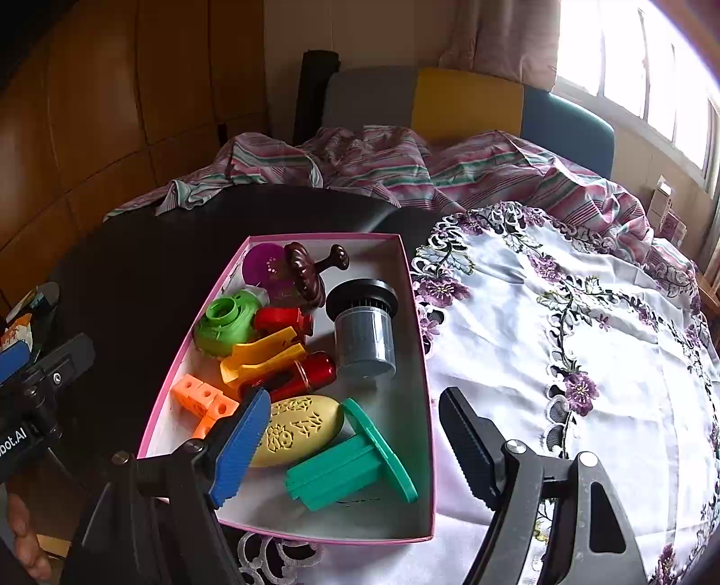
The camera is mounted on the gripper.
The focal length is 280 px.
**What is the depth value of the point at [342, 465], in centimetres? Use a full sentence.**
The point at [342, 465] appears at a camera distance of 13.0 cm.

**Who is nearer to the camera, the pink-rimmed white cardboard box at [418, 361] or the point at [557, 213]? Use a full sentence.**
In the depth comparison of the pink-rimmed white cardboard box at [418, 361] and the point at [557, 213], the closer one is the pink-rimmed white cardboard box at [418, 361].

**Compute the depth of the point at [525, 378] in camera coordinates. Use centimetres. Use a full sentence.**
The range from the camera to the point at [525, 378] is 21.1 cm.

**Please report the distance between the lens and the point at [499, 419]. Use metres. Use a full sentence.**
From the lens, the point at [499, 419] is about 0.184 m away.

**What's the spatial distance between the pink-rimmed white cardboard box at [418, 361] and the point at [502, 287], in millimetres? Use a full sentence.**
distance from the pink-rimmed white cardboard box at [418, 361] to the point at [502, 287] is roughly 185 mm

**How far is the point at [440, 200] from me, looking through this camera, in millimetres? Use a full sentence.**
Seen from the camera, the point at [440, 200] lies at a depth of 574 mm.

